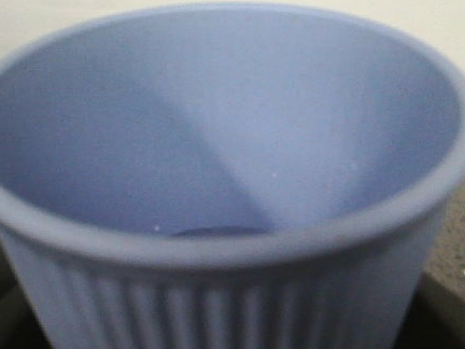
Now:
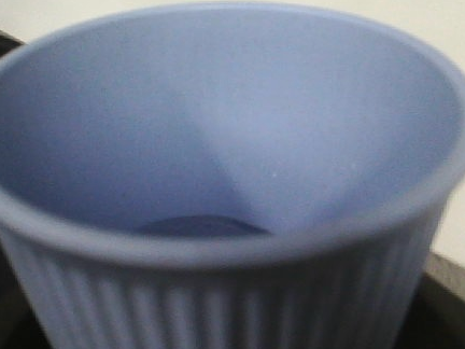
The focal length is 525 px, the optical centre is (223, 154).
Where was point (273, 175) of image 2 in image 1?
moved
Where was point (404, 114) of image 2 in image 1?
moved
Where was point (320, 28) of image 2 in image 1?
moved
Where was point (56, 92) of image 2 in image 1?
moved
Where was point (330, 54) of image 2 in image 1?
moved
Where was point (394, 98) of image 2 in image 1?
moved
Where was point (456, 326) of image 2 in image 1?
on the gripper
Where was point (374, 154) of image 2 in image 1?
moved
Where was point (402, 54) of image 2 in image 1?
moved
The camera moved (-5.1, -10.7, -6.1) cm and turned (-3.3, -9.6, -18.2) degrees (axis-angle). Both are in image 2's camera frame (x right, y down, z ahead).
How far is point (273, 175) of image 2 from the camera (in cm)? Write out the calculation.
Same point in image 1: it moved, so can't triangulate
Depth by eye ≈ 13.4 cm
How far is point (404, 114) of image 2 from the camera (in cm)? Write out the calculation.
Same point in image 1: it moved, so can't triangulate
Depth by eye ≈ 9.9 cm
